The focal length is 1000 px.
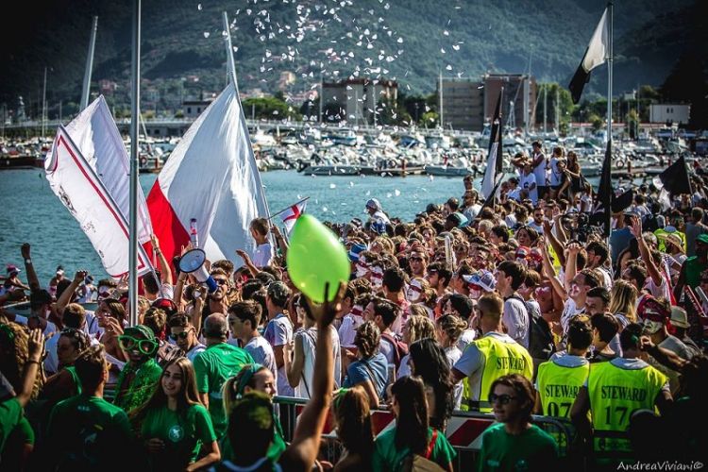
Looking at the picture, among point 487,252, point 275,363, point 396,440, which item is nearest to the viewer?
point 396,440

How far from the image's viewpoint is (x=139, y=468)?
5578mm

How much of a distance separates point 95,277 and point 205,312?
78.2 ft

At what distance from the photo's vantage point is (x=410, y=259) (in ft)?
35.2

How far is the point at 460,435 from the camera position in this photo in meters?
6.35

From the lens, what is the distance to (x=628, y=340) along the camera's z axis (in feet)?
20.3

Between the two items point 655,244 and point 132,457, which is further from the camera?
point 655,244

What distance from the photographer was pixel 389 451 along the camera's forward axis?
16.5 ft

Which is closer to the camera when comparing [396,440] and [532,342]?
[396,440]

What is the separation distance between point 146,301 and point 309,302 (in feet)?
17.3

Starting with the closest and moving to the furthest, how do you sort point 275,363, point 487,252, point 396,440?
point 396,440 < point 275,363 < point 487,252

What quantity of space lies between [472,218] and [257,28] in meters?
5.19

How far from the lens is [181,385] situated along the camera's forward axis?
5766mm

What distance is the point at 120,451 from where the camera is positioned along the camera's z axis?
552 cm

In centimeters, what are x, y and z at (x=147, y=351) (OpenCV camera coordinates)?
(-131, 73, 637)

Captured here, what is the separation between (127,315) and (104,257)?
1.21 metres

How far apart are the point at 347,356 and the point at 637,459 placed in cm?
251

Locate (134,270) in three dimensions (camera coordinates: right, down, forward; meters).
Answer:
(-1.84, 0.29, 8.44)

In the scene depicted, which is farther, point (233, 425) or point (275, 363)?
point (275, 363)

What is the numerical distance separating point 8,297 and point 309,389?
4.44m

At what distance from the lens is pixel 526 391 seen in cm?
529

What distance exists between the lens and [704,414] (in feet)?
17.9

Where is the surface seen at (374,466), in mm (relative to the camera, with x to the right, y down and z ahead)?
(101, 1147, 4992)
